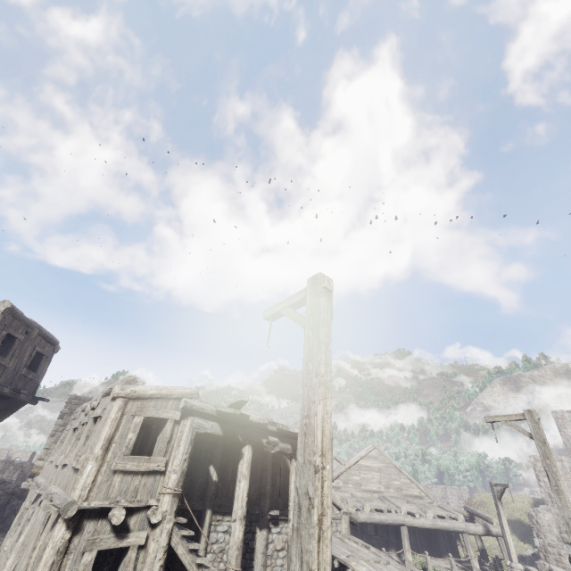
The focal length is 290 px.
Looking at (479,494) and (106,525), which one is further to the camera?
(479,494)

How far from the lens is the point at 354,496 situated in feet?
60.7

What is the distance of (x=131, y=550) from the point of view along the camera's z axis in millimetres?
6867

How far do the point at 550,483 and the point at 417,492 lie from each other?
582 inches

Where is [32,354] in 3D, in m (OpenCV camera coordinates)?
(-12.44, 3.40, 14.05)

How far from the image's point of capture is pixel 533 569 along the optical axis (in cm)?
1730

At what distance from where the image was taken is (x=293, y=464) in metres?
10.6

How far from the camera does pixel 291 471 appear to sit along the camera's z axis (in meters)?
10.5

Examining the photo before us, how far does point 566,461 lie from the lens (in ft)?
83.0

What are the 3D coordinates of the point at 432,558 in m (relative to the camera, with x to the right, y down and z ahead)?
(9.28, 17.23, 18.05)

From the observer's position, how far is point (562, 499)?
8.09 meters

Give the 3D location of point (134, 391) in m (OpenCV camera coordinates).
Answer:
(-4.36, 3.05, 8.23)

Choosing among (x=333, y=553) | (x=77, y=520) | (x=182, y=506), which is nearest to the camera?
(x=77, y=520)

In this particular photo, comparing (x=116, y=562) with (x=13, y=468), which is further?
(x=13, y=468)

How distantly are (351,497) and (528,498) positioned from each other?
73.1 feet

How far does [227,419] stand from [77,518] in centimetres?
417

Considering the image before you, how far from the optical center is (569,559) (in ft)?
24.6

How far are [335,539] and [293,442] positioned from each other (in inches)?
212

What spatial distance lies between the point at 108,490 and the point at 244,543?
614 cm

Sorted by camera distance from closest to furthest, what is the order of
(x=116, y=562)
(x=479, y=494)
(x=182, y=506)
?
(x=116, y=562) → (x=182, y=506) → (x=479, y=494)

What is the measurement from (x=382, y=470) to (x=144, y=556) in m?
18.3

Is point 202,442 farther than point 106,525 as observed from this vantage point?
Yes

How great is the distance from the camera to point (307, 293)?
4473mm
